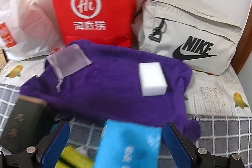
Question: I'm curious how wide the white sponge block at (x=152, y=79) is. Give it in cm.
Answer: ~5.7 cm.

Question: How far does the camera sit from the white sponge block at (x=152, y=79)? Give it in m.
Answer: ~0.279 m.

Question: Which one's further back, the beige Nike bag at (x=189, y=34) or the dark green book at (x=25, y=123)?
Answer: The beige Nike bag.

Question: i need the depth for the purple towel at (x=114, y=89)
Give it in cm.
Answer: ~30.3 cm.

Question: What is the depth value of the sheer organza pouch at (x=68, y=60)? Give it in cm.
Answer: ~34.3 cm.

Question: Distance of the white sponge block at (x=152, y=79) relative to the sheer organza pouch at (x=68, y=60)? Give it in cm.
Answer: ~22.6 cm.

